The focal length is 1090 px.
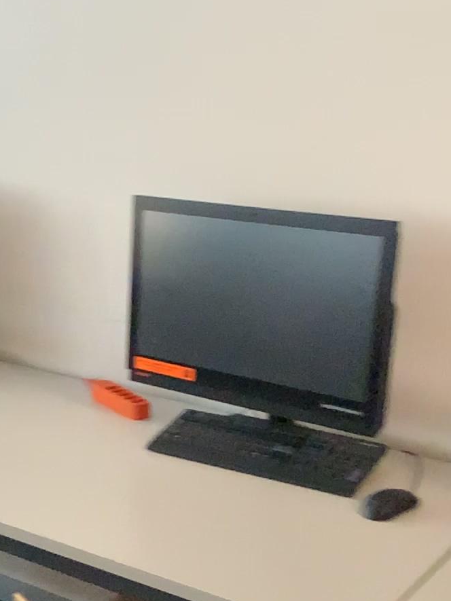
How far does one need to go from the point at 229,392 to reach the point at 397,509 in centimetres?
51

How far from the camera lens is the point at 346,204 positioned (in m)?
2.19

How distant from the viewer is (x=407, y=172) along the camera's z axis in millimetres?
2104

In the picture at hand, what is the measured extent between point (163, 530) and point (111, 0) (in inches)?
46.1

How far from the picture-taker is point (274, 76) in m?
2.21

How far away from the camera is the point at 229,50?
225 centimetres

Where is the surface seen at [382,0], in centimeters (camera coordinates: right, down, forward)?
(28, -54, 206)

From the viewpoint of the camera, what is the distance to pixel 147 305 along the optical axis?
2.24 m

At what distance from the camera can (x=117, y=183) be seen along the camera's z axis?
2.47 m

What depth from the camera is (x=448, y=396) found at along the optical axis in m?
2.16

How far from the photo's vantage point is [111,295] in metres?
2.54

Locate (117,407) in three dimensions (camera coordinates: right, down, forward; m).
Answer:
(-0.24, 0.24, 2.38)

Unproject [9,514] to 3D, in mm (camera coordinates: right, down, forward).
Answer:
(-378, 376, 1866)

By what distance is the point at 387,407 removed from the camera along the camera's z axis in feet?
7.31
